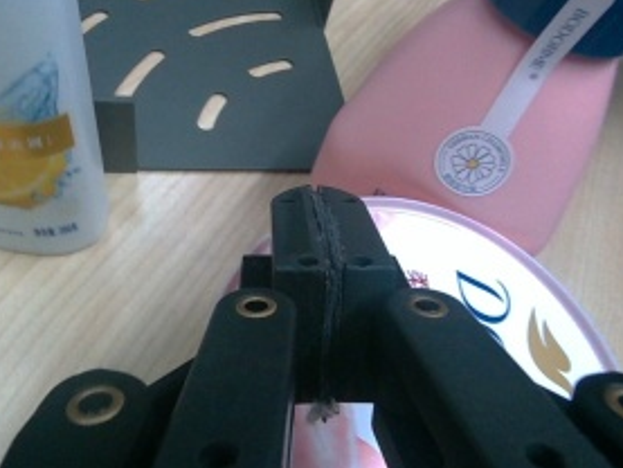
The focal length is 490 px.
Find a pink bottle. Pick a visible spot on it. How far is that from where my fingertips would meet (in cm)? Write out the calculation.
Where the fingertips would meet: pixel (309, 246), depth ≈ 11.4 cm
Pink bottle: pixel (464, 131), depth ≈ 15.5 cm
Ahead = object depth - fingertip depth = 15.5 - 11.4 = 4.1 cm
Right of the fingertips ≈ 5.3 cm
Down from the fingertips ≈ -3.4 cm
Total distance = √(ahead² + right² + down²) = √(4.1² + 5.3² + (-3.4)²) = 7.5 cm
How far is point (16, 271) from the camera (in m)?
0.171
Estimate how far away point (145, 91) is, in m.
0.227
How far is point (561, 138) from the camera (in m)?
0.151
